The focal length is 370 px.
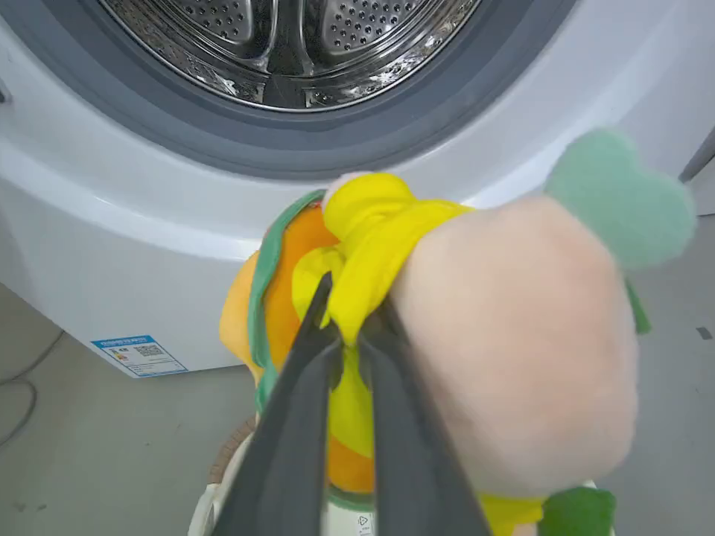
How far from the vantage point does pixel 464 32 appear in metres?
0.268

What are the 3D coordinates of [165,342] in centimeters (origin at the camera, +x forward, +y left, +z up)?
(42.8, 22.7, -8.8)

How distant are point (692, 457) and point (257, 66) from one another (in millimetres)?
654

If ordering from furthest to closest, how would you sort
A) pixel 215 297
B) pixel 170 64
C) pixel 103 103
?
pixel 215 297 → pixel 170 64 → pixel 103 103

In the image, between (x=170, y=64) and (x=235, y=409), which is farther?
(x=235, y=409)

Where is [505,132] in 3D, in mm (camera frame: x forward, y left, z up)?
(277, -114, 105)

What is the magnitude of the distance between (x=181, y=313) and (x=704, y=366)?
2.250 ft

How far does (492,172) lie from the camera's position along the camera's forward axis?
30.5 cm

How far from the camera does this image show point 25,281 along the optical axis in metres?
0.317

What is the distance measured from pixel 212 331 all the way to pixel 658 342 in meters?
0.611

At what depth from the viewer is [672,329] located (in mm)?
527

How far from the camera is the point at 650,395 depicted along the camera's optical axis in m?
0.472

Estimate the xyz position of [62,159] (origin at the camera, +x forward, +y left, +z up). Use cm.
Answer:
(25.2, 21.2, 7.8)

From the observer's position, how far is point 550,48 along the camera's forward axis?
23.1 centimetres

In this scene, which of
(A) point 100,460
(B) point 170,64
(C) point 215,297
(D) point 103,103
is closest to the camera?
(D) point 103,103

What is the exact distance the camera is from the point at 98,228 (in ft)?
0.921

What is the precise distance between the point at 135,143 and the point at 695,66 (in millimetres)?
387

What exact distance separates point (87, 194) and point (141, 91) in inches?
3.79

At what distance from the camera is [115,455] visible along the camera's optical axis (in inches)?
18.38

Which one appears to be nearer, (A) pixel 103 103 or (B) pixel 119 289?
(A) pixel 103 103

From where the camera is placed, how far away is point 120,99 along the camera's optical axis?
8.84 inches

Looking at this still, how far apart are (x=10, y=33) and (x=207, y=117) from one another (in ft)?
0.387

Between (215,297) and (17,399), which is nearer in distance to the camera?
(215,297)
